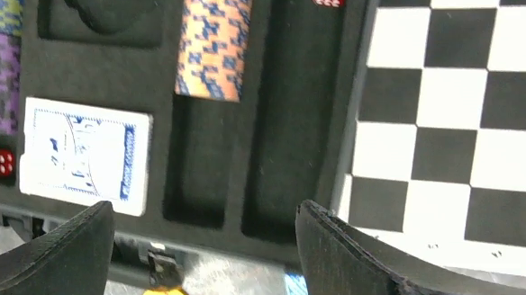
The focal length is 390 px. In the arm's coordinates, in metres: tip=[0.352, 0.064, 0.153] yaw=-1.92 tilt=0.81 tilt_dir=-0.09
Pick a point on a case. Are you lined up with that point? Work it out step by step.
Case: at (246, 154)
Going straight down, the gripper lands at: (245, 175)
Gap right in the image ≈ 0.000 m
Gap up in the image ≈ 0.014 m
Image right, in the arm's axes = (cos(yaw), sin(yaw)) = (cos(-1.92), sin(-1.92)) = (-0.342, -0.940)
Image up, in the arm's axes = (-sin(yaw), cos(yaw)) = (0.940, -0.342)
Move = gap right · image right + gap up · image up = 0.000 · (-0.342, -0.940) + 0.014 · (0.940, -0.342) = (0.013, -0.005) m
New position = tip + move = (0.352, 0.064) + (0.013, -0.005) = (0.365, 0.059) m
Distance to move = √(0.013² + (-0.005)²) = 0.014 m
Lined up (within 0.02 m)? 0.014 < 0.02, so yes
